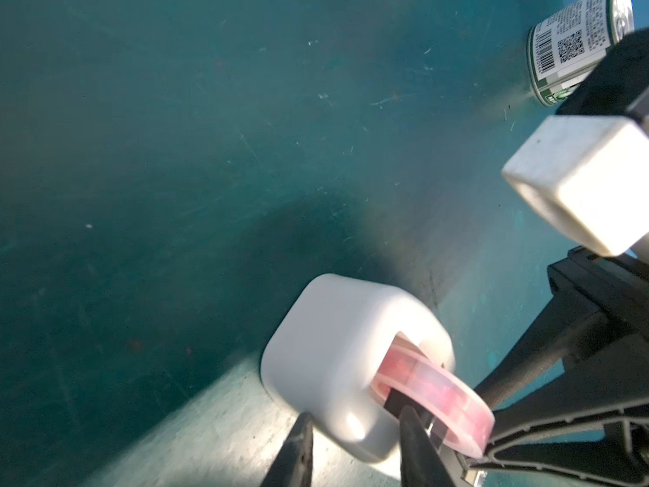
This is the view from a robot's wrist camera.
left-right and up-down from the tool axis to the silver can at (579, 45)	Right: 17.9 centimetres, then up: 11.0 centimetres.
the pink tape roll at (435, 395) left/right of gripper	Right.
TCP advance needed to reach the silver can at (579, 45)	21.0 centimetres.
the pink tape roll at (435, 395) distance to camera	9.4 centimetres.
